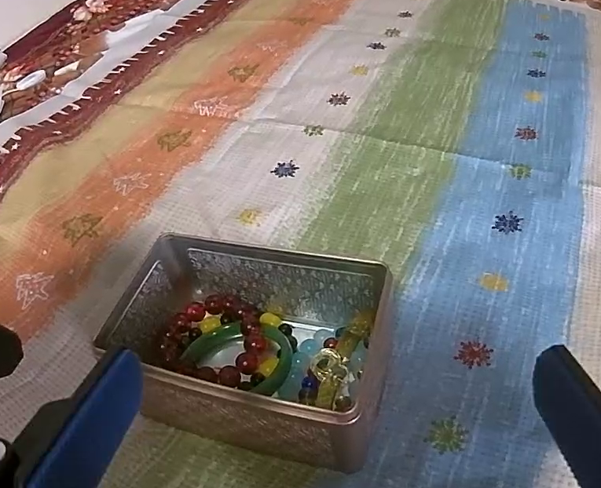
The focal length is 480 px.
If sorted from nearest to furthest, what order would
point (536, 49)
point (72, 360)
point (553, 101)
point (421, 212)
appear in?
point (72, 360), point (421, 212), point (553, 101), point (536, 49)

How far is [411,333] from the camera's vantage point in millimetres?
296

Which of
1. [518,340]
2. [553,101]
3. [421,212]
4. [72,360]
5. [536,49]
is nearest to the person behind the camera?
[518,340]

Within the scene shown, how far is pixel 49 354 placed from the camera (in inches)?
12.10

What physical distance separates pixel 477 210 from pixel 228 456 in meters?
0.254

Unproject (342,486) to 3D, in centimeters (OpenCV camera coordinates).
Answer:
(1.9, 12.6, 22.8)

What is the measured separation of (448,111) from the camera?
446mm

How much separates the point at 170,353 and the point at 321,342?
9.7 centimetres

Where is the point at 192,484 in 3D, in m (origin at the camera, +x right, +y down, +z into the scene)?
(-0.060, 0.130, 0.233)

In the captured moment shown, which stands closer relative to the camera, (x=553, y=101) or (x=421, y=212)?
(x=421, y=212)

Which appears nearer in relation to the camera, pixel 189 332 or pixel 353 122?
pixel 189 332

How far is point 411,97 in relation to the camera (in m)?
0.469

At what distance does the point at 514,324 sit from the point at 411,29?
17.20 inches

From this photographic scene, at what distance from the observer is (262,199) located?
1.310 feet

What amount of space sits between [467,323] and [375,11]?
1.644 feet

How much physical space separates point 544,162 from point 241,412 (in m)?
0.326

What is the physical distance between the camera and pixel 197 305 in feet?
1.050

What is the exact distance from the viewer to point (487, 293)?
30.5 cm

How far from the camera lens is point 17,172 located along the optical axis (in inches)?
18.38

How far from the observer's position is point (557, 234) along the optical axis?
0.327 meters

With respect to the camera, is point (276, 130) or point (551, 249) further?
point (276, 130)

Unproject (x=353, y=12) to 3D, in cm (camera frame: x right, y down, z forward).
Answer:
(7.2, -33.0, 62.8)

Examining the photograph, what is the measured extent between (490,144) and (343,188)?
143 mm
